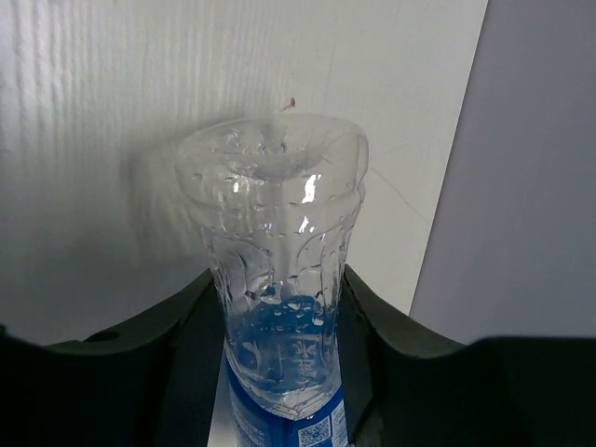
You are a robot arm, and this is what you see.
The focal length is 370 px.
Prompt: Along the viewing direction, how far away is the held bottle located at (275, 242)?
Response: about 0.123 metres

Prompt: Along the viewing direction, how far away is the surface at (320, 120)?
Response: about 0.176 metres

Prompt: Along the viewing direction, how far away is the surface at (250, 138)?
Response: about 0.140 metres

